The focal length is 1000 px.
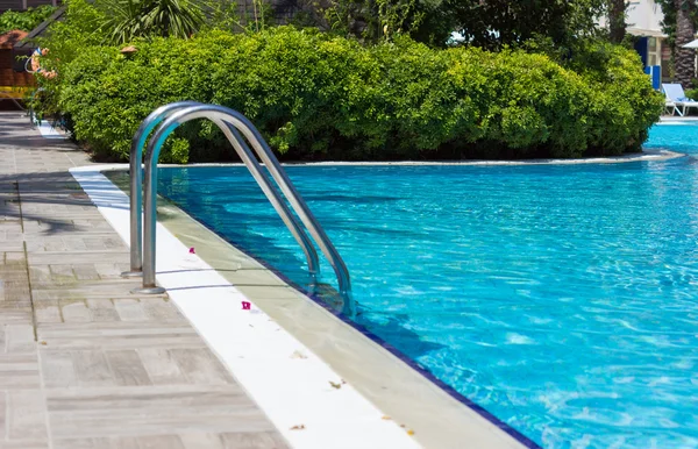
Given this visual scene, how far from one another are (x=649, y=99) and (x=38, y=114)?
12140 millimetres

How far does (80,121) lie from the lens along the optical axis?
15516 mm

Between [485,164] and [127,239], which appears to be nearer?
[127,239]

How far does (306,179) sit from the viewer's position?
14.8m

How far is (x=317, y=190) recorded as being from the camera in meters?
13.5

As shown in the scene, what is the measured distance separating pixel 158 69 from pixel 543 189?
20.6 feet

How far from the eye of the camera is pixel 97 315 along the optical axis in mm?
5461

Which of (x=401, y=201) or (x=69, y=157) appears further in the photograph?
(x=69, y=157)

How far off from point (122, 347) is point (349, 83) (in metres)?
12.1

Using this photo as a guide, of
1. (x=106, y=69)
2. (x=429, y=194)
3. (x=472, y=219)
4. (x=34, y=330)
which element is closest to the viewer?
(x=34, y=330)

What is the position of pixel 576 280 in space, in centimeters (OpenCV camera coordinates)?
(177, 44, 781)

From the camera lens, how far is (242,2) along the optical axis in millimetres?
24625

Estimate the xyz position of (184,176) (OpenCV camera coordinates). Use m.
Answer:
(-2.44, -0.71, 14.81)

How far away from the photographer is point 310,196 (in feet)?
42.2

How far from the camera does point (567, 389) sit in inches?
206

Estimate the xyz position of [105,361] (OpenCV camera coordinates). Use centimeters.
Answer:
(-111, 62, 456)

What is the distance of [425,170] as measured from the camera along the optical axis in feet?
54.0

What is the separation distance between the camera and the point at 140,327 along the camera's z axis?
5.21m

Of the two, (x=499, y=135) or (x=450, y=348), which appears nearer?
(x=450, y=348)

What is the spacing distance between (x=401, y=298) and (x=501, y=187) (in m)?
7.28

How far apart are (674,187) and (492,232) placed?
17.5 feet

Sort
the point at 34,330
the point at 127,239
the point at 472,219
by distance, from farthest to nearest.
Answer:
the point at 472,219
the point at 127,239
the point at 34,330

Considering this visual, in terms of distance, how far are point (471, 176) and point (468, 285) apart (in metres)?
8.30
